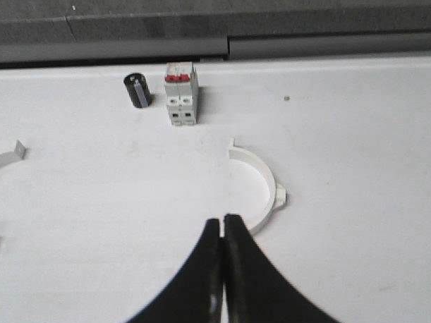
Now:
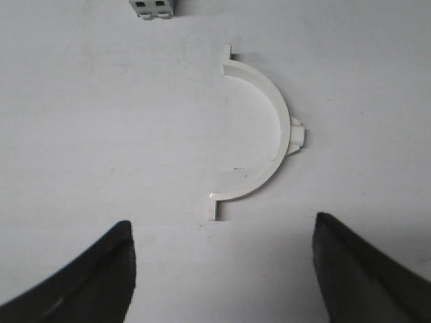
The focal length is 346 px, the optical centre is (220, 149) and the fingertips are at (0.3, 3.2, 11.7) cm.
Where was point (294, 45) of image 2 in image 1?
[278, 141]
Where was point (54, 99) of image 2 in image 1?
[108, 174]
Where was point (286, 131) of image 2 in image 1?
[273, 193]
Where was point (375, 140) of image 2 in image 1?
[339, 202]
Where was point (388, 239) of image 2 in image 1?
[354, 271]
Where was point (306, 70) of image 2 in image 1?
[287, 155]
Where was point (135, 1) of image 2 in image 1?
[172, 113]
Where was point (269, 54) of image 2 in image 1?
[260, 146]
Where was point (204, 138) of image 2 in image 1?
[214, 199]
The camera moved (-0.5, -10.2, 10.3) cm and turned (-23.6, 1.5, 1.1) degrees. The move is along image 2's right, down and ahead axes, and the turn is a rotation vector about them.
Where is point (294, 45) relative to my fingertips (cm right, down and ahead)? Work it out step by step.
Match in image 1: (278, 141)
Lens distortion: small
Corrected for the turn = (278, 141) rotated by (23.6, -1.5, -1.1) degrees = (272, -13)
Disparity in y = -13 − 45 = -58 px
Pixels from centre = -13 − 149 = -162 px
Depth = (focal length × move down − pixels from centre × move ahead) ÷ disparity = (346 × (-10.2) − (-162) × 10.3) ÷ (-58) = (-3529.2 − (-1668.6)) ÷ (-58) = -1860.6 ÷ (-58) = 32.1 cm
Right of the camera ≈ 6.8 cm
Down from the camera ≈ -9.5 cm
Offset = (right, down, depth) − fingertips = (6.8, -9.5, 32.1) − (0.3, 3.2, 11.7) = (6.5, -12.7, 20.4) cm
If I closed now, would that point be between the fingertips? no
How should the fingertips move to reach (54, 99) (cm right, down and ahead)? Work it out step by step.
Match in image 1: (108, 174)
Lens distortion: small
Corrected for the turn = (108, 174) rotated by (23.6, -1.5, -1.1) degrees = (90, 29)
Disparity in y = 29 − 99 = -70 px
Pixels from centre = 29 − 149 = -120 px
Depth = (focal length × move down − pixels from centre × move ahead) ÷ disparity = (346 × (-10.2) − (-120) × 10.3) ÷ (-70) = (-3529.2 − (-1236)) ÷ (-70) = -2293.2 ÷ (-70) = 32.8 cm
Right of the camera ≈ -15.5 cm
Down from the camera ≈ -4.7 cm
Offset = (right, down, depth) − fingertips = (-15.5, -4.7, 32.8) − (0.3, 3.2, 11.7) = (-15.8, -7.9, 21.1) cm
If I closed now, would that point be between the fingertips? no
